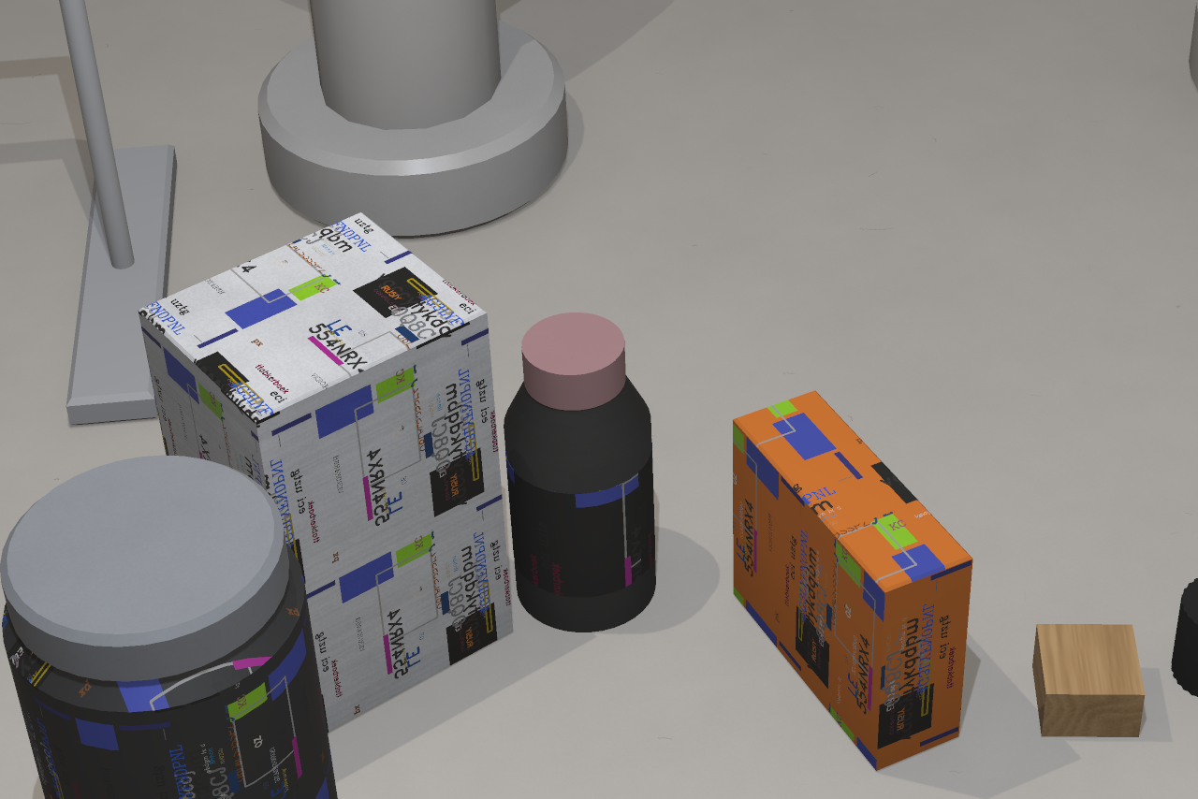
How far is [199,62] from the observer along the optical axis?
1.029 m

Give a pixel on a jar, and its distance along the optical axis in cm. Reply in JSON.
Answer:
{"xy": [164, 638], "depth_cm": 55.0}

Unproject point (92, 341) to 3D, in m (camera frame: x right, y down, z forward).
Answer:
(-0.178, -0.021, 0.860)

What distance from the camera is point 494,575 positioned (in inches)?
28.95

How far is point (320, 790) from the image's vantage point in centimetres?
61.4

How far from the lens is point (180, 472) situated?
23.34 inches

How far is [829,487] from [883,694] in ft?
0.196

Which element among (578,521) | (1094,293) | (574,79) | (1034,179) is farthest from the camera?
(574,79)

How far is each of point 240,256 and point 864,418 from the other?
9.78 inches

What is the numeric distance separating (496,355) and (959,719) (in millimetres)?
236

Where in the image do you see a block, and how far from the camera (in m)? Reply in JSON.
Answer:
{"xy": [1088, 680], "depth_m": 0.706}

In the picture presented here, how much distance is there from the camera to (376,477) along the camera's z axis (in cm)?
68.3

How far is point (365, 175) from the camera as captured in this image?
902mm

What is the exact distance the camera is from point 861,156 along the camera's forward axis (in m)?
0.954

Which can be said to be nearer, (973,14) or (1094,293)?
(1094,293)

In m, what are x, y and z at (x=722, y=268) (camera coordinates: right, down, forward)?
(0.045, -0.048, 0.900)

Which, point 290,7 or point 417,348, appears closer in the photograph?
point 417,348

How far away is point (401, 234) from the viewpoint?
3.007ft

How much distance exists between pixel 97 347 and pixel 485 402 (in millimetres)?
217
